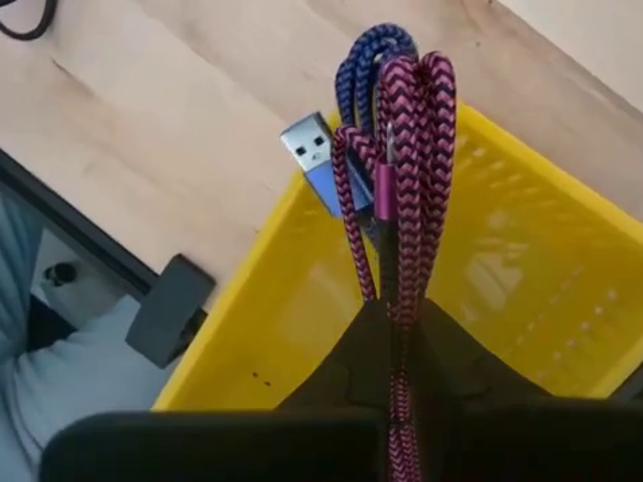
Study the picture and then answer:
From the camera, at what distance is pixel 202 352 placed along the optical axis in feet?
0.501

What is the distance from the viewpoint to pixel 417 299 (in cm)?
9.3

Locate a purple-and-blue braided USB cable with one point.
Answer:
(394,159)

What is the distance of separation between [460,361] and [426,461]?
0.73 inches

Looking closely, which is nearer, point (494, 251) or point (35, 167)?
point (494, 251)

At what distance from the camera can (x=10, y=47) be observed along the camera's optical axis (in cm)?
23.2

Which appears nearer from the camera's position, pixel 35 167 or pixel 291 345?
pixel 291 345

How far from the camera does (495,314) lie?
0.624 feet

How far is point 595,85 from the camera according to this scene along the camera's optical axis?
173 millimetres

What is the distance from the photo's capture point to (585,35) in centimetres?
17.0

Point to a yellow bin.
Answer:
(557, 290)

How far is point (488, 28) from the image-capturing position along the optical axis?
0.178 meters

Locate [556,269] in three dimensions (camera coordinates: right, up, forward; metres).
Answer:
(0.099, -0.012, 0.178)

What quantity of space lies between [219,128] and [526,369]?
174mm

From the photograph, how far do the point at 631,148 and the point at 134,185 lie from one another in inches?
9.14

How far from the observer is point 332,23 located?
0.633ft

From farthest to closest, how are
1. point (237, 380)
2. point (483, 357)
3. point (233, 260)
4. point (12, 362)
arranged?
point (12, 362) > point (233, 260) > point (237, 380) > point (483, 357)

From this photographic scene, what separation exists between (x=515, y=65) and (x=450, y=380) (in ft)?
0.527

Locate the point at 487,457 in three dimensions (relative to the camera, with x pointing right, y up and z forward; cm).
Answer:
(1.9, -2.5, 5.0)
